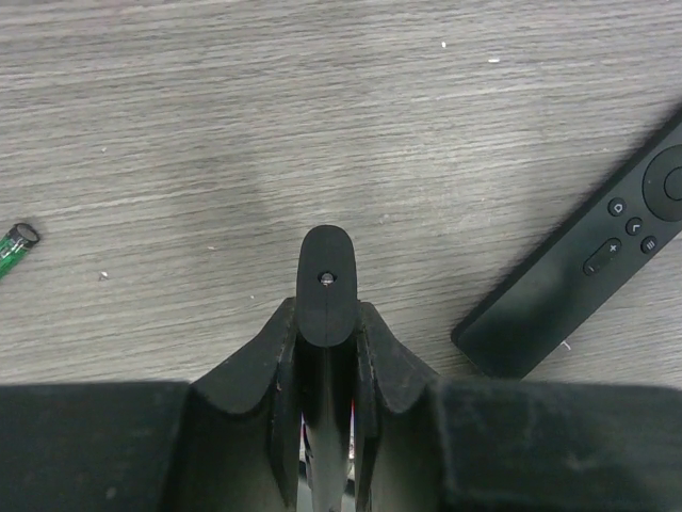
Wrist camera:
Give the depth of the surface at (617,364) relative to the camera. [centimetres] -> 23.3 centimetres
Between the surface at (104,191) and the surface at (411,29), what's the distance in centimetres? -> 13.5 centimetres
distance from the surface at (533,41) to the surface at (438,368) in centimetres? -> 14.7 centimetres
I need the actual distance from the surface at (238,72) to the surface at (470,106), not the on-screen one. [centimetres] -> 9.4 centimetres
